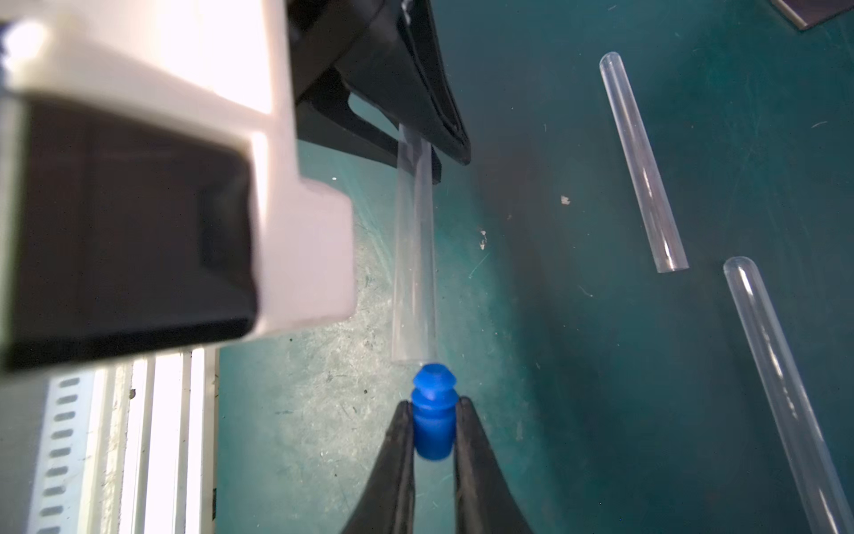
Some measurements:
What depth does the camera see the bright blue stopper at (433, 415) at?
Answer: Roughly 0.09 m.
